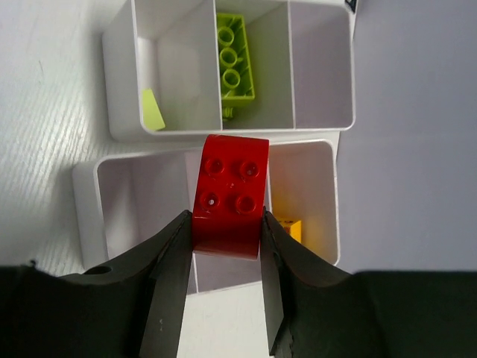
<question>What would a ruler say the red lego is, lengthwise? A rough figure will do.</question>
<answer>approximately 56 mm</answer>
